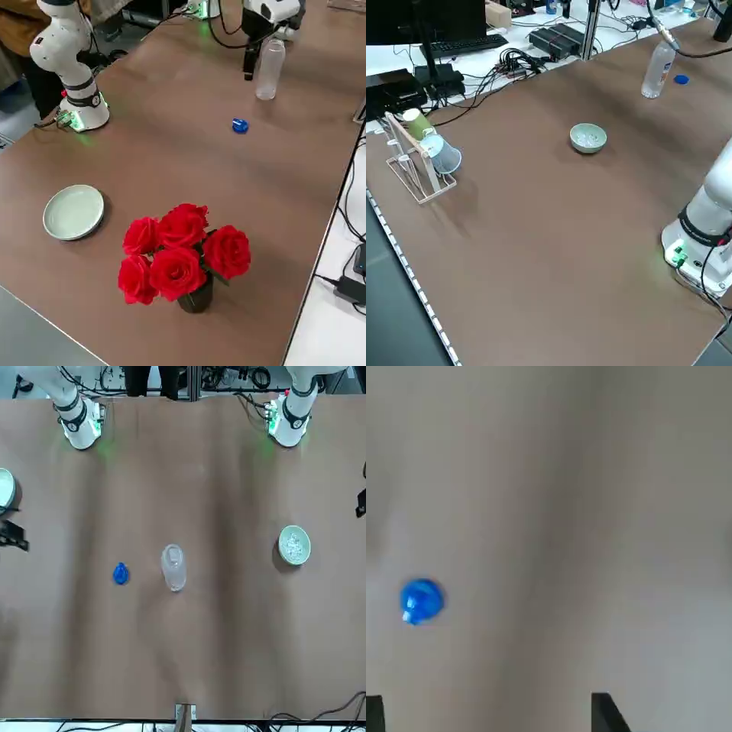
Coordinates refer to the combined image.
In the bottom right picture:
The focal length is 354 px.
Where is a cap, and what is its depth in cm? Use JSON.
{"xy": [421, 601], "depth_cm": 53.8}
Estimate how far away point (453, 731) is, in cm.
56.6
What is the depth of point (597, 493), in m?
0.493
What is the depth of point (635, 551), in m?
0.494
